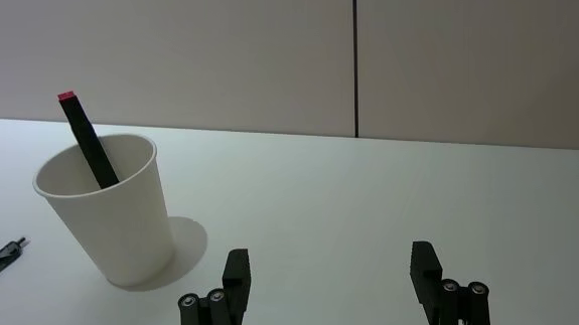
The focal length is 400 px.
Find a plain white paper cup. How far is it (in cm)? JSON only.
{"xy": [117, 221], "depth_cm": 29.9}
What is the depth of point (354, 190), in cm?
44.7
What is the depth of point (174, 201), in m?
0.447
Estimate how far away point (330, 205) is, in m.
0.428
